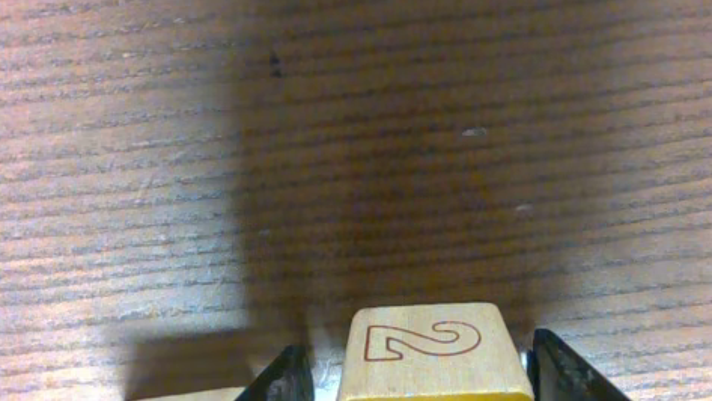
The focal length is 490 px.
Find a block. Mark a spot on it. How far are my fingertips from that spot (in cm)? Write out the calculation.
Where the fingertips would meet: at (408, 382), depth ~ 9.5 cm
Block: at (435, 398), depth ~ 7.4 cm
Ahead = object depth - fingertip depth = 7.4 - 9.5 = -2.1 cm
Right of the fingertips ~ 0.4 cm
Down from the fingertips ~ -0.5 cm
Total distance = sqrt(ahead**2 + right**2 + down**2) = sqrt((-2.1)**2 + 0.4**2 + (-0.5)**2) = 2.2 cm
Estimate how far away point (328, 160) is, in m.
0.09
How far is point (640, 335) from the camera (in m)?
0.10
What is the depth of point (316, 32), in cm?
8.8
